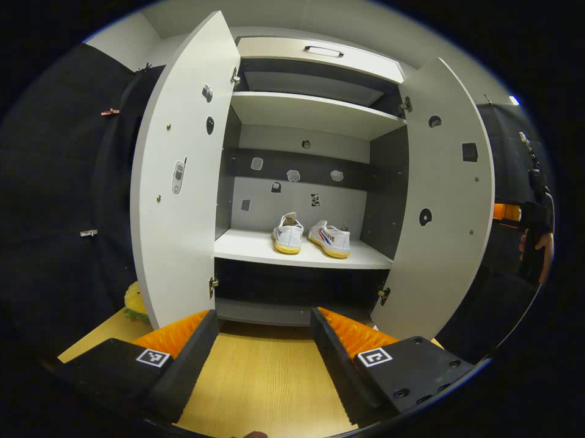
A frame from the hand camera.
the surface at (x=231, y=130) distance to camera	51 cm
depth at the surface at (x=203, y=267)	37 cm
straight-line distance the surface at (x=203, y=267) to the surface at (x=326, y=154)	58 cm
estimated 3D distance, the surface at (x=253, y=210) to the surface at (x=231, y=130)	32 cm
distance from camera to the surface at (x=375, y=95)	53 cm
the surface at (x=253, y=210) z distance from camera	68 cm
distance camera to the surface at (x=326, y=154)	67 cm
3D distance between the surface at (x=203, y=232) and the surface at (x=375, y=95)	75 cm
